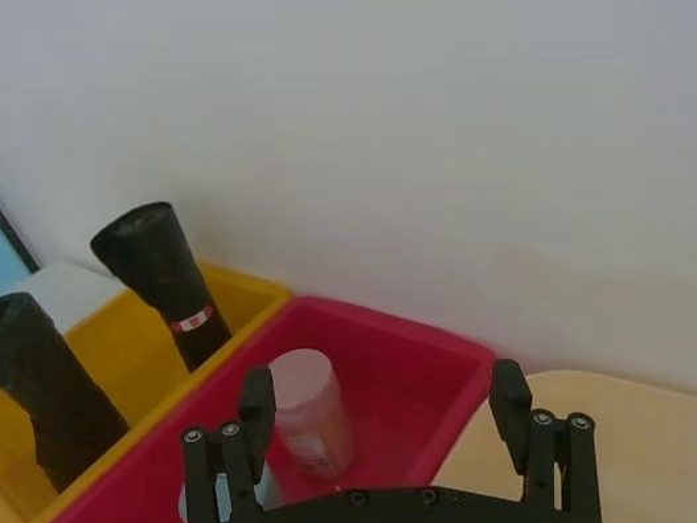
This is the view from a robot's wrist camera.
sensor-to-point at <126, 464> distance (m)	0.33
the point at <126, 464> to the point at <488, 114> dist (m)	0.30
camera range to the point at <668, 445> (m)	0.27
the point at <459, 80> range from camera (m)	0.25
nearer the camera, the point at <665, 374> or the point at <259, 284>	point at <665, 374>
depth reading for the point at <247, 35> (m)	0.31
